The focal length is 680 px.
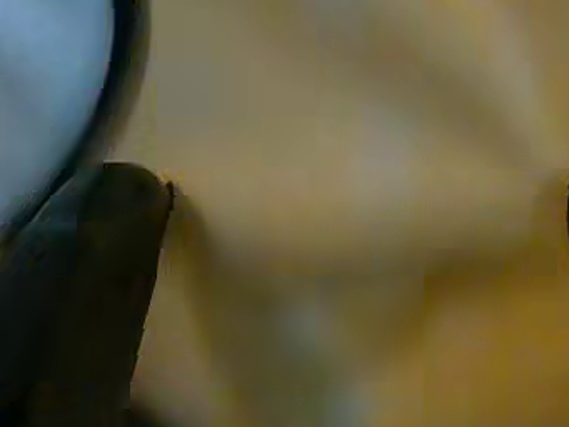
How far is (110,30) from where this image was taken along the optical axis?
0.102 m

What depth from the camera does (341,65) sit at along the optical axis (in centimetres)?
9.5

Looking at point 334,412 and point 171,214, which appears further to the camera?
point 334,412

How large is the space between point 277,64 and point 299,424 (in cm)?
7.1

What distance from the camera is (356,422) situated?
12.8cm

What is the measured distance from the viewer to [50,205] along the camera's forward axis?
0.280 feet

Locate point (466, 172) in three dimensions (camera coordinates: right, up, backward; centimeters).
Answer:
(2.6, 0.6, -9.6)

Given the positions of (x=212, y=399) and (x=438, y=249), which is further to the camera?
(x=212, y=399)

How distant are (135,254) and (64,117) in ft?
0.102

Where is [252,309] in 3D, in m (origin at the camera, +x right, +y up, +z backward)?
(-0.005, -0.016, -0.114)

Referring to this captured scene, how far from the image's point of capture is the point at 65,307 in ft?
0.222

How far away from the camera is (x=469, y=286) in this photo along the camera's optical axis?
0.105 m

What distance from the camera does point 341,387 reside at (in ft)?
0.405

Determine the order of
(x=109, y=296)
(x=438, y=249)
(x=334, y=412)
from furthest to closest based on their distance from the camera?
(x=334, y=412)
(x=438, y=249)
(x=109, y=296)

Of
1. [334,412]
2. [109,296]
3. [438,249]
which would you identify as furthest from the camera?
[334,412]

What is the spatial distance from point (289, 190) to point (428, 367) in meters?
0.041

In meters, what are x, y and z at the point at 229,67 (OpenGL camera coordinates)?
(-0.008, 0.022, -0.099)

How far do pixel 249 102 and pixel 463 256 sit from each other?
0.039m

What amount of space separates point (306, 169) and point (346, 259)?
0.015 m

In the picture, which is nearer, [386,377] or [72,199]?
[72,199]

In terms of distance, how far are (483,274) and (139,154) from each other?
0.184 feet

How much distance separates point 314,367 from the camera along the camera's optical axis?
121 mm

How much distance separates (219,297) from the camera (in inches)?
4.52
